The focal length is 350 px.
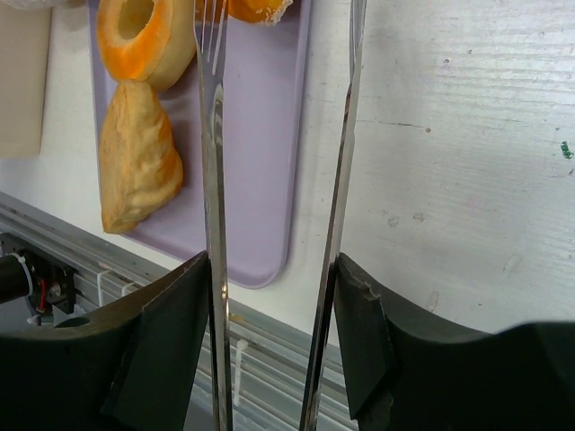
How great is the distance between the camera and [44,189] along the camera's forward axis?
449 millimetres

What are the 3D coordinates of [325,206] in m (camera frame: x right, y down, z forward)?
(0.025, -0.009, 0.233)

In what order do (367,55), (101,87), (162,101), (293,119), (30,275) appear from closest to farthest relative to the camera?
(367,55), (293,119), (162,101), (101,87), (30,275)

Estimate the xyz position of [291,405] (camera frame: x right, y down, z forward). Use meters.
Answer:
(0.003, 0.154, 0.291)

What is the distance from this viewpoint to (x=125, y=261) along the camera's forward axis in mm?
390

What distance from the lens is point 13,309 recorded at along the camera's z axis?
0.58m

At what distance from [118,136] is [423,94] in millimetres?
199

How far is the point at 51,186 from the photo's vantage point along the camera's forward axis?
1.431 feet

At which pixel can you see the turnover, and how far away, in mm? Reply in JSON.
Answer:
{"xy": [136, 157], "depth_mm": 240}

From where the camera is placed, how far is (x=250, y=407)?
1.046 feet

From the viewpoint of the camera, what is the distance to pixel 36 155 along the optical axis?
43.4 cm

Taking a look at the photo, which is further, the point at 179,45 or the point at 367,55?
the point at 179,45

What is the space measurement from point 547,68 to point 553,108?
0.02m

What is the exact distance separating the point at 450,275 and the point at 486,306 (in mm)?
24

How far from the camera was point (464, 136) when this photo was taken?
180 millimetres

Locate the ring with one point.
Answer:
[145, 37]

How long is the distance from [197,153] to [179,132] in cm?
2.5

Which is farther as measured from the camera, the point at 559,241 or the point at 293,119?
the point at 293,119

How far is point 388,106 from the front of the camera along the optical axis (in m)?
0.20
